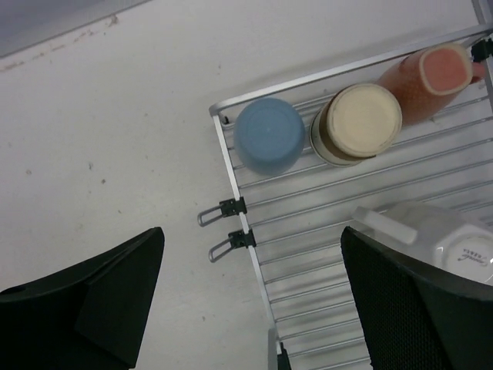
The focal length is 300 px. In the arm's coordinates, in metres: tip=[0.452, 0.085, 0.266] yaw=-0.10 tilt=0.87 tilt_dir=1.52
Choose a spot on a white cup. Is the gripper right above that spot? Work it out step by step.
White cup: pixel (447, 239)
Going straight down, the gripper lands at: (264, 202)
Gap right in the picture ≈ 0.151 m
Gap up in the picture ≈ -0.023 m
Picture right, in the arm's axes = (cos(yaw), sin(yaw)) = (cos(-0.10), sin(-0.10)) = (0.995, -0.100)
Picture up, in the arm's axes = (-sin(yaw), cos(yaw)) = (0.100, 0.995)
Move = gap right × picture right + gap up × picture up = 0.151 × (0.995, -0.100) + (-0.023) × (0.100, 0.995) = (0.148, -0.038) m
Goal = tip + move = (0.452, 0.085) + (0.148, -0.038) = (0.600, 0.047) m
Distance to move = √(0.148² + (-0.038)²) = 0.153 m
Lined up (within 0.02 m)? 0.153 ≥ 0.02, so no
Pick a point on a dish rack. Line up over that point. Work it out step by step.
Dish rack: pixel (331, 223)
Going straight down, the gripper lands at: (264, 202)
Gap right in the picture ≈ 0.088 m
Gap up in the picture ≈ -0.028 m
Picture right, in the arm's axes = (cos(yaw), sin(yaw)) = (cos(-0.10), sin(-0.10)) = (0.995, -0.100)
Picture up, in the arm's axes = (-sin(yaw), cos(yaw)) = (0.100, 0.995)
Move = gap right × picture right + gap up × picture up = 0.088 × (0.995, -0.100) + (-0.028) × (0.100, 0.995) = (0.085, -0.037) m
Goal = tip + move = (0.452, 0.085) + (0.085, -0.037) = (0.537, 0.048) m
Distance to move = √(0.085² + (-0.037)²) = 0.093 m
Already lined up (within 0.02 m)? 0.093 ≥ 0.02, so no
